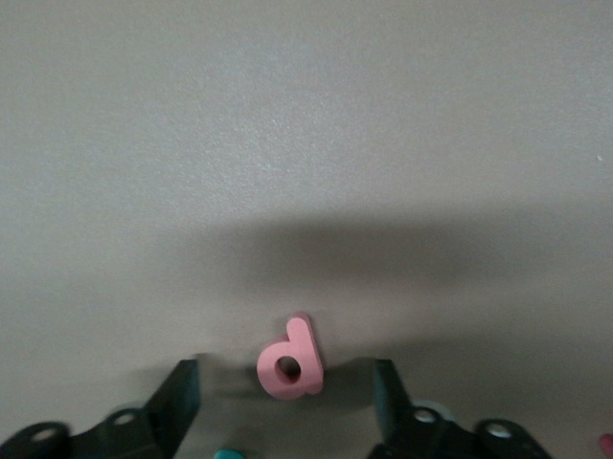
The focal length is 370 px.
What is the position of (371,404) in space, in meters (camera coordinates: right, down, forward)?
(0.026, 0.073, 0.159)

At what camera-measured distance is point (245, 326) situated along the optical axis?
0.157 metres

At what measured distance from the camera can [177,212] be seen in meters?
0.154

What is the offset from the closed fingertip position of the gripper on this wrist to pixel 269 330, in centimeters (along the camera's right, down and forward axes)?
(-0.7, -2.1, -0.7)

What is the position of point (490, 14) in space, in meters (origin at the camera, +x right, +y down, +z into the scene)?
(0.071, -0.086, 0.144)

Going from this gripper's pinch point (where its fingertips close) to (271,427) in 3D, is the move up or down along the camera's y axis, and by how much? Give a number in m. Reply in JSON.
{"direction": "down", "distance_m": 0.023}

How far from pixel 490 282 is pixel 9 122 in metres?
0.210

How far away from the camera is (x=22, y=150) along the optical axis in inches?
6.03

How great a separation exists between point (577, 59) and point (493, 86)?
33 mm

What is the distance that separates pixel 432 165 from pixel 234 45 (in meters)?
0.093

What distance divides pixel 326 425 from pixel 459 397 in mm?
58

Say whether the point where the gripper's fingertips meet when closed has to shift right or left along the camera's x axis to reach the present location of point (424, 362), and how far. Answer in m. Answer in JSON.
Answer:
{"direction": "right", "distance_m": 0.059}

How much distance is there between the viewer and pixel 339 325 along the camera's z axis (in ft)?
0.512

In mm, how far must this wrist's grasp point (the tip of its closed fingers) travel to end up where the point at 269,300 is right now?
36

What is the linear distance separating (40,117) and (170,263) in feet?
0.263

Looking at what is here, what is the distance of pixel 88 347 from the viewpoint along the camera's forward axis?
0.160 metres

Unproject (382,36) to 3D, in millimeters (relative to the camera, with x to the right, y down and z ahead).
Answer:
(29, -78, 145)

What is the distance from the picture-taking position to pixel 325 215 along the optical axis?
0.499 feet

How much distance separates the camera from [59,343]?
16.0 centimetres

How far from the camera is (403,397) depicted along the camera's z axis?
0.400 feet

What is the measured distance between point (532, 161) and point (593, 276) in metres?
0.054

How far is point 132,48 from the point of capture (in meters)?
0.148
